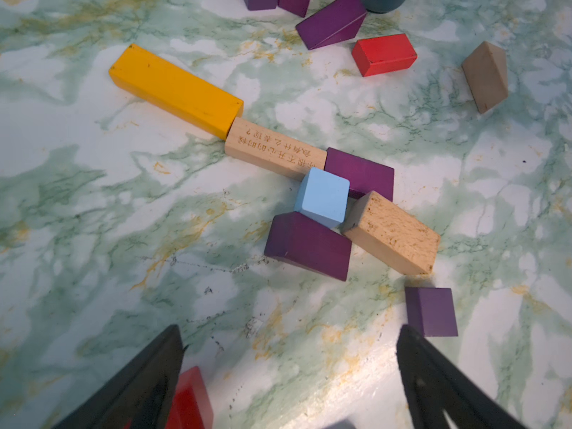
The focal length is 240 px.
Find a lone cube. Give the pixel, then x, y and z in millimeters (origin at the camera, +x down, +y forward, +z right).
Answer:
(431,312), at (65, 177, 105)

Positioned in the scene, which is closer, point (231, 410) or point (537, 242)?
point (231, 410)

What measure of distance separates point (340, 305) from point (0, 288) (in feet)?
0.677

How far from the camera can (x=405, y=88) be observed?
24.4cm

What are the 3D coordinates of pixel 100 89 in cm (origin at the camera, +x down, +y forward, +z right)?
(-8.7, 17.4, -13.9)

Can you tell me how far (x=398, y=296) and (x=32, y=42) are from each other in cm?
32.7

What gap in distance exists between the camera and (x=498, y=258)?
8.61 inches

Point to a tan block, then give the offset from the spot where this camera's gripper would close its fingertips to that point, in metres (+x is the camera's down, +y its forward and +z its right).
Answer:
[392, 231], offset (-0.034, 0.070, 0.074)

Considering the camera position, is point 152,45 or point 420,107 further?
point 420,107

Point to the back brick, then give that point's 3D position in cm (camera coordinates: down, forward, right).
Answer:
[361, 172], at (-3.2, 19.2, 6.1)

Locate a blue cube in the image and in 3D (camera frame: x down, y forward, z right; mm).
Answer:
[321,197], at (-12, 162, 24)

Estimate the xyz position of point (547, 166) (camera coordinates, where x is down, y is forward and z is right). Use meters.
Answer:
(-0.050, 0.262, 0.288)

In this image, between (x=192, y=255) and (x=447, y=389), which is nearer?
(x=447, y=389)

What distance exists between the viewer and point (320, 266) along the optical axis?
0.164 meters

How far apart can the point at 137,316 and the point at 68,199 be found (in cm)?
8.4

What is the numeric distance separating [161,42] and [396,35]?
22.5 centimetres

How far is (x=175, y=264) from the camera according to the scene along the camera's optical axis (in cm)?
16.0

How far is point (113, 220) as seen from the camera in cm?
15.7

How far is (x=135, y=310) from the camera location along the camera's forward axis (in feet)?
0.490

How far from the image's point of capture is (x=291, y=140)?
0.603 feet

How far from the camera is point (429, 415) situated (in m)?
0.081
